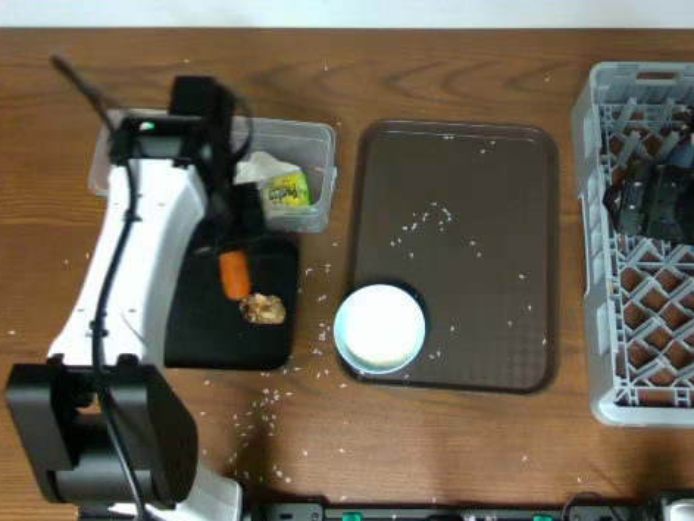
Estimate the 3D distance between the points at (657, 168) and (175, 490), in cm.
47.0
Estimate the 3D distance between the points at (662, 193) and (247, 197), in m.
0.420
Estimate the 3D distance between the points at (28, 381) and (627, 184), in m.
0.502
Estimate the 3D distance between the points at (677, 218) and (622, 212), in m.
0.047
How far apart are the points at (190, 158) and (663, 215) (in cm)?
40.7
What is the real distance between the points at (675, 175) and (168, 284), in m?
0.436
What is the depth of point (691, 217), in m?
0.572
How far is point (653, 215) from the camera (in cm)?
59.3
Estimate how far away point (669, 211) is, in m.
0.595
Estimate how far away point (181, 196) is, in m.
0.524
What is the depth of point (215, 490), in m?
0.637
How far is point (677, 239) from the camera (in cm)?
60.1
